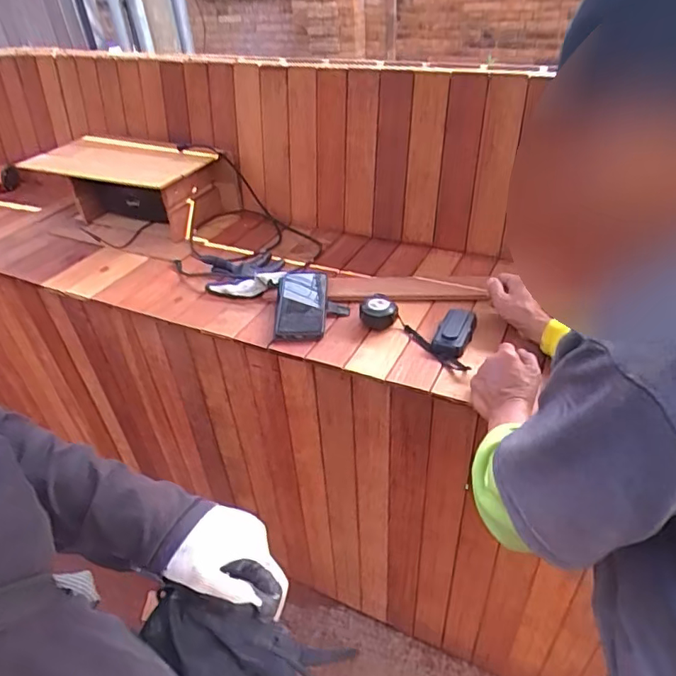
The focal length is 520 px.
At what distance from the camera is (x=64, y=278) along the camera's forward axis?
3.530 ft

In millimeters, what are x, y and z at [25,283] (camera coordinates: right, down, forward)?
(-676, -117, 1136)

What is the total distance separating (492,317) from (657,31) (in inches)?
16.60

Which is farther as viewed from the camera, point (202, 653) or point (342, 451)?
point (342, 451)

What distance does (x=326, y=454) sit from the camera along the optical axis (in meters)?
0.979

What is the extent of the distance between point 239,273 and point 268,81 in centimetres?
46.5

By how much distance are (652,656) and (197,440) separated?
0.970 meters

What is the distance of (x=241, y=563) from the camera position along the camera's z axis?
1.403 feet

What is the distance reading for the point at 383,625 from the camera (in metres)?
1.260

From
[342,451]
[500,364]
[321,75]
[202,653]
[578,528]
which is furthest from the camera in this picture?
[321,75]

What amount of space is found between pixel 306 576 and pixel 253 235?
33.22 inches

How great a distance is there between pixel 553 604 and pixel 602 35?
86.8cm

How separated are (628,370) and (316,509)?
913 mm

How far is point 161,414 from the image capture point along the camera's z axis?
1172 mm

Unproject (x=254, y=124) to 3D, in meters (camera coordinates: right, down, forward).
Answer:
(-0.190, -0.486, 1.203)

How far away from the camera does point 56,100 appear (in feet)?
4.618

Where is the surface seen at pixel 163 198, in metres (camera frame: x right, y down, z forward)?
(-0.370, -0.295, 1.116)

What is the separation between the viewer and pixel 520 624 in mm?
980

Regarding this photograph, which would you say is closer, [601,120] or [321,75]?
[601,120]

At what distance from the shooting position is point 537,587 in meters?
0.905

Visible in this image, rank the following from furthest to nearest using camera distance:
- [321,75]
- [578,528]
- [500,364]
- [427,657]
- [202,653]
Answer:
[427,657] → [321,75] → [500,364] → [202,653] → [578,528]

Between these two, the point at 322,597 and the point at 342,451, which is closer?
the point at 342,451

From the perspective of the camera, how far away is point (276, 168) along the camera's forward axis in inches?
47.84
